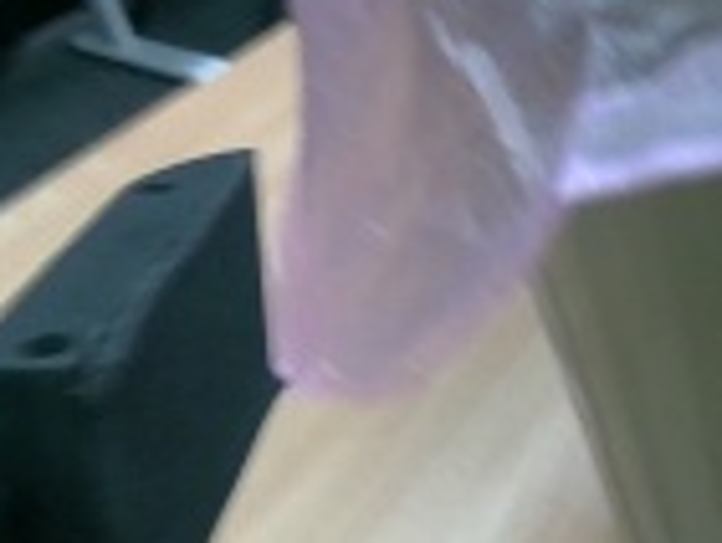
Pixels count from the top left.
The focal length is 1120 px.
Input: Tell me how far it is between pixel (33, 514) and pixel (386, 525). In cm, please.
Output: 24.9 centimeters
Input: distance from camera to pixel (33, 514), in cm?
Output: 7.6 centimeters
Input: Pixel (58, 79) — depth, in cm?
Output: 223.5 centimeters
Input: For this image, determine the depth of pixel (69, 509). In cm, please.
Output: 7.5 centimeters
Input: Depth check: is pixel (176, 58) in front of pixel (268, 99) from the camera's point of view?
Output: Nope
